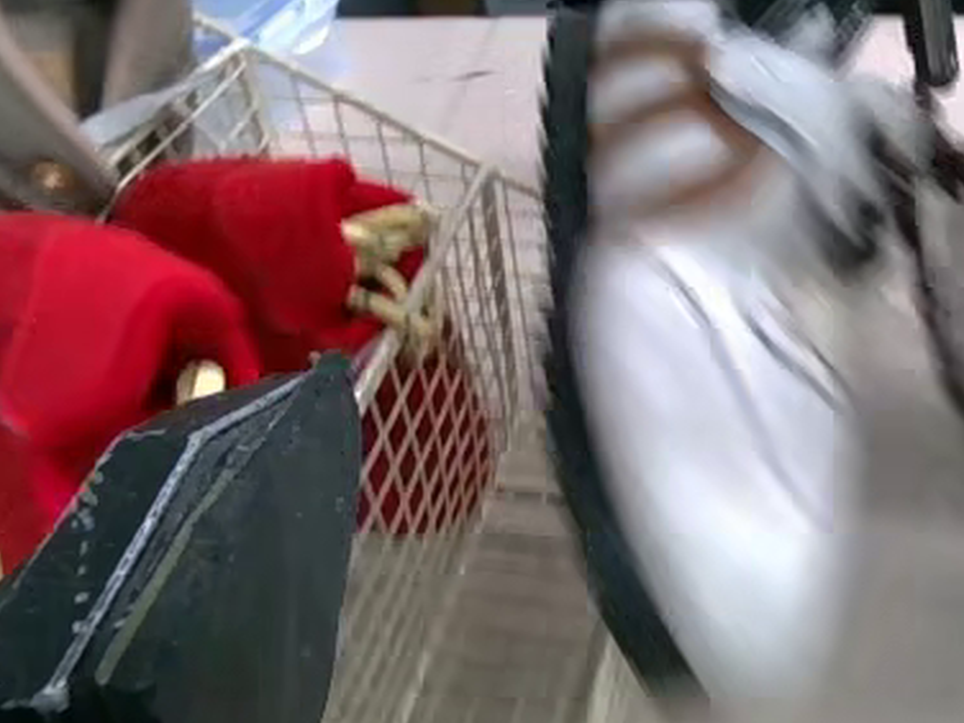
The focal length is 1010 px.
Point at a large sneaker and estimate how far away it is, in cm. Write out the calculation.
Location: (708, 149)
Edge pixels: (641, 679), (747, 31)
Apparent size = sqrt((747 - 641)**2 + (679 - 31)**2) = 657 px
True size ~ 12.3 cm
Depth = focal length * true size / apparent size = 1010 * 12.3 / 657 = 18.9 cm
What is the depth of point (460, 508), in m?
0.361
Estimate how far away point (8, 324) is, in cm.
15.6
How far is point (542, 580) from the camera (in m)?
0.352
